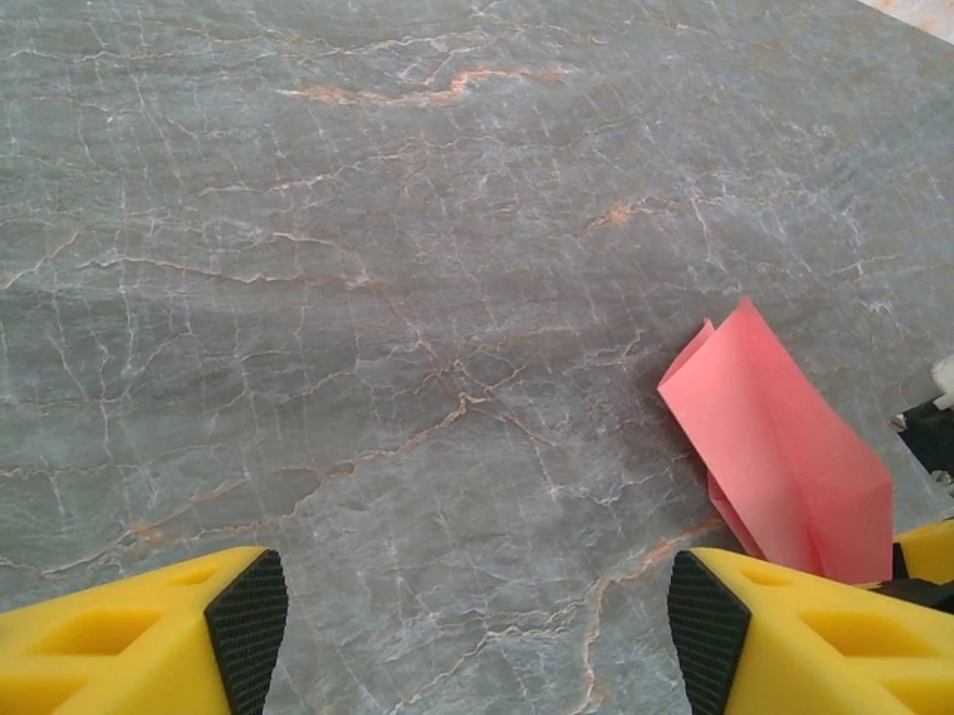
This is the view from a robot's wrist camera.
**If the gripper moves 40 cm in the direction it points, is it still short of the paper at (799, 487), or not?**
nope

**The paper at (799, 487) sideways from the fingers: how far?**
15.4 cm right

